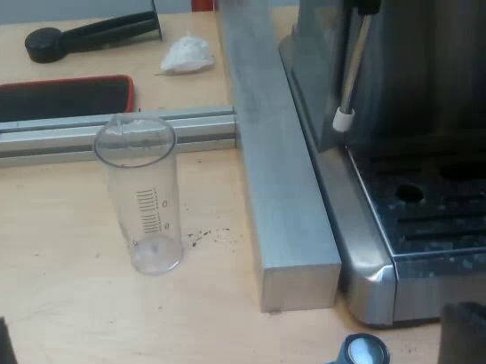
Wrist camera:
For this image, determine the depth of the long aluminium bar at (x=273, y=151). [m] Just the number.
0.423
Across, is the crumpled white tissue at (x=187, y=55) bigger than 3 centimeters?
yep
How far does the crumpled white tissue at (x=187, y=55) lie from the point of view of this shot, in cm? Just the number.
58.7
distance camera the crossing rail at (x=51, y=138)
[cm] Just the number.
48.6
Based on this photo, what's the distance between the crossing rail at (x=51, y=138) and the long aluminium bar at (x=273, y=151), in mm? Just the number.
203
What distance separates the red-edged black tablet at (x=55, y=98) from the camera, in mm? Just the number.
553
